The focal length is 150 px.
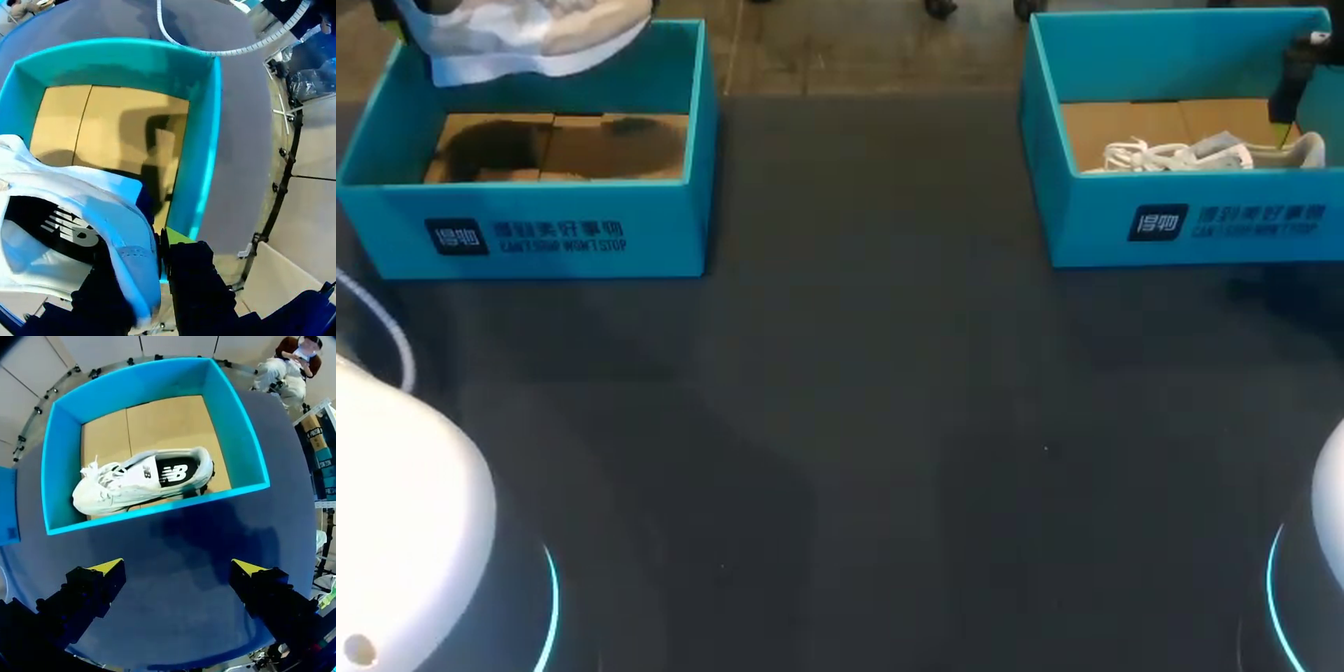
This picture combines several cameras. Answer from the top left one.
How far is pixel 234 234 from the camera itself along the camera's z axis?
30.8cm

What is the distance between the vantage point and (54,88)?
24.4cm

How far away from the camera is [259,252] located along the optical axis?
3.347 ft

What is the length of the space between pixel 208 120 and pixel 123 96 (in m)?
0.195

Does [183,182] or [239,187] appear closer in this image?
[183,182]

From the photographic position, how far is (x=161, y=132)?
27.9 cm

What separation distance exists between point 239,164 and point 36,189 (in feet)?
1.118

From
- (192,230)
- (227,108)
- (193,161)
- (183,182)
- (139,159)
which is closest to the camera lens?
(192,230)

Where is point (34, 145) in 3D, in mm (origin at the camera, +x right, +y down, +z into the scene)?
(-313, -57, 241)

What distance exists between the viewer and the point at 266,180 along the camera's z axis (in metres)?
0.316

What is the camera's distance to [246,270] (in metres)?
1.188

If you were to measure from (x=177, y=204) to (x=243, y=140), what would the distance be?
21.2 centimetres

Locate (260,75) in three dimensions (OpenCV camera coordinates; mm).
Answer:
(283, -275, 313)

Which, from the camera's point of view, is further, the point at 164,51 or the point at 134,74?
the point at 134,74

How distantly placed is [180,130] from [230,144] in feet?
0.374

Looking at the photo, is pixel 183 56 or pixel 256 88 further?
pixel 256 88

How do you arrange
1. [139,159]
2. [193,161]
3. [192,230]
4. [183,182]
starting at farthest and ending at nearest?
[139,159] > [183,182] > [193,161] > [192,230]

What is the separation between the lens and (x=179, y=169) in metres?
0.279

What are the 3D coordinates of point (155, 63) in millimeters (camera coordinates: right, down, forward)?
(-14, -156, 182)

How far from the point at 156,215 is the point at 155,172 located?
3.29 inches

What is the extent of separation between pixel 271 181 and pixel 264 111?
47.71 inches

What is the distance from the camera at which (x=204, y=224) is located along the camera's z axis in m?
0.297

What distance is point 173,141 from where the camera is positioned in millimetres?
282
